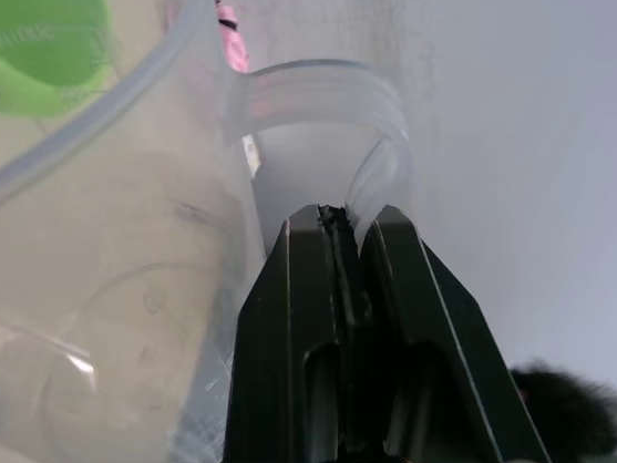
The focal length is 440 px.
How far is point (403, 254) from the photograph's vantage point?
6.7cm

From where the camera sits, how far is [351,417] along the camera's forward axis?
0.064 m

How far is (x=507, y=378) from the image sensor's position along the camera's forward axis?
0.191 ft

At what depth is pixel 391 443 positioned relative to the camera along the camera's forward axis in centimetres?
6.5

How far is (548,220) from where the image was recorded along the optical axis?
2.683 ft

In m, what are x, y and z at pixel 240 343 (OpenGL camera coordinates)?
(-0.009, -0.016, -0.060)

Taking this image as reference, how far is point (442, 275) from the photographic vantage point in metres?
0.066

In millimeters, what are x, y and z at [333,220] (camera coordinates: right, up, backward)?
(4, 2, -76)

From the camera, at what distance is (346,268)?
6.9 centimetres

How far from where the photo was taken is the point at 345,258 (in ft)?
0.233

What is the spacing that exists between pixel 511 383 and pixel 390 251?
0.96 inches

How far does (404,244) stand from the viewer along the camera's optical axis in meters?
0.069

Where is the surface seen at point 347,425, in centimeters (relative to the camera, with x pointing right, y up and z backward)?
(0.6, -2.9, -6.4)
